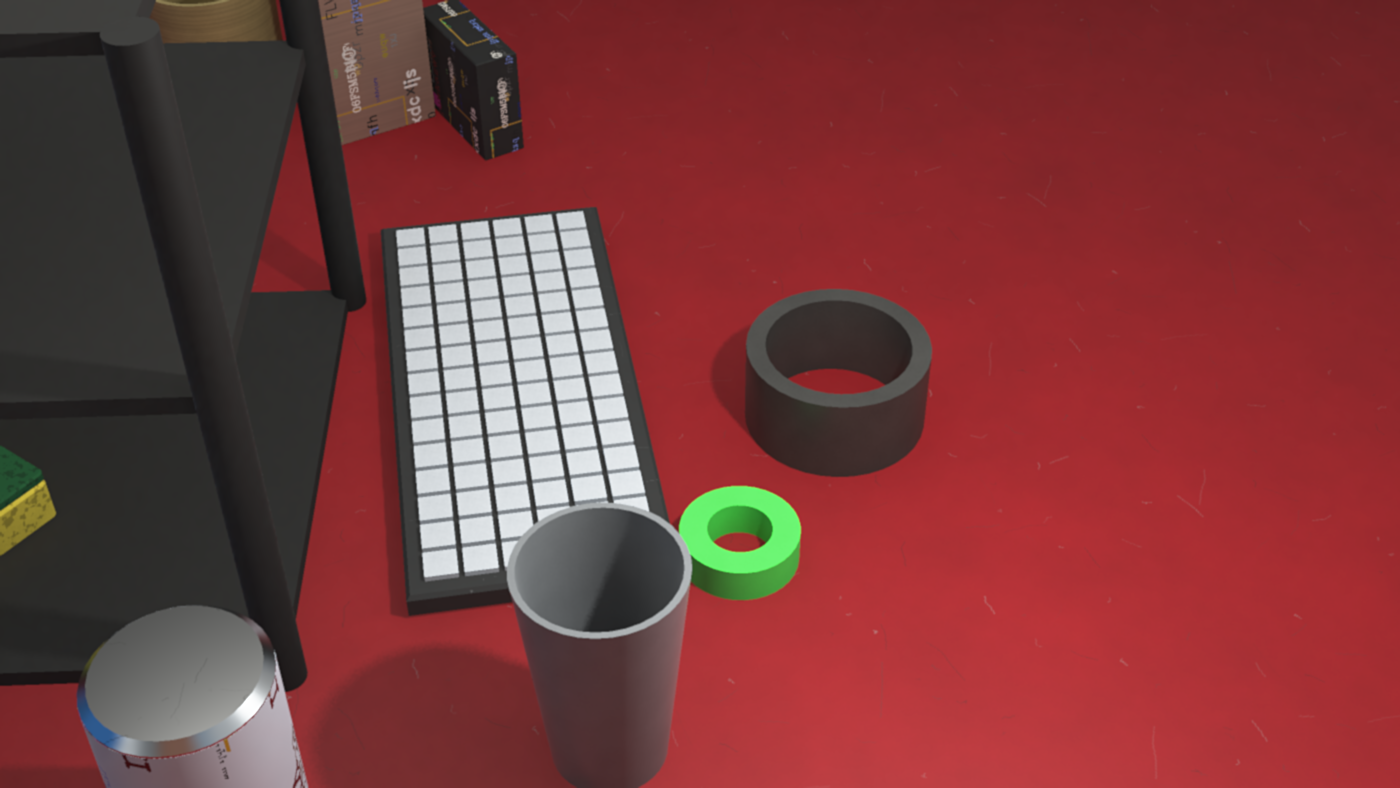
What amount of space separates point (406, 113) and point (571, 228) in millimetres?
181

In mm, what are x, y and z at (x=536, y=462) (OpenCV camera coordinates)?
(-83, 35, 884)

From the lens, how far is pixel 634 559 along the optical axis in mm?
735

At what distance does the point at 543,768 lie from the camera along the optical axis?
76.3cm

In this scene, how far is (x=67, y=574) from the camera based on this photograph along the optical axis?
2.748 ft

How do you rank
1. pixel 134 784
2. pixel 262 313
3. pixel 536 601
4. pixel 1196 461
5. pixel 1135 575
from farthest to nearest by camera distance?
pixel 262 313
pixel 1196 461
pixel 1135 575
pixel 536 601
pixel 134 784

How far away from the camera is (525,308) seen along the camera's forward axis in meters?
0.978

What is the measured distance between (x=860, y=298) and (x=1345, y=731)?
32.5 centimetres

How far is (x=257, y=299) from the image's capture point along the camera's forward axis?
3.273ft

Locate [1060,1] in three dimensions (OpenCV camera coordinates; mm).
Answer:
(263, -286, 1275)

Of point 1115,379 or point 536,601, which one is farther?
point 1115,379

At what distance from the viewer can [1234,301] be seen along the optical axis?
39.74 inches

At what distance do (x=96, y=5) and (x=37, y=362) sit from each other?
0.173 metres

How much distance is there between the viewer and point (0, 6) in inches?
23.44

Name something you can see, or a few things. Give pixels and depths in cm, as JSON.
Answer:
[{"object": "cup", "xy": [603, 673], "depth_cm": 68.6}]

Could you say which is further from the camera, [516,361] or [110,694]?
[516,361]

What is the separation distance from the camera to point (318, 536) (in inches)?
34.20

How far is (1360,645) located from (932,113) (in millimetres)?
485
